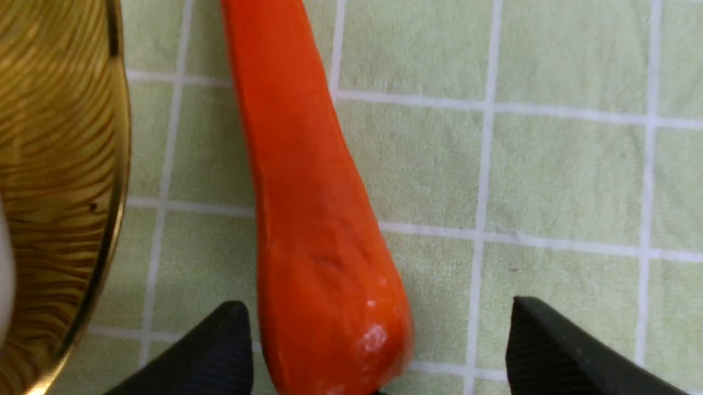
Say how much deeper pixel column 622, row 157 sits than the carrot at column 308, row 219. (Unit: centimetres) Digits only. 3.4
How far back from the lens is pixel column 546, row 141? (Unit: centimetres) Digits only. 15.2
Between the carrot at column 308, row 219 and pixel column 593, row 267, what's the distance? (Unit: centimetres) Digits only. 8.8
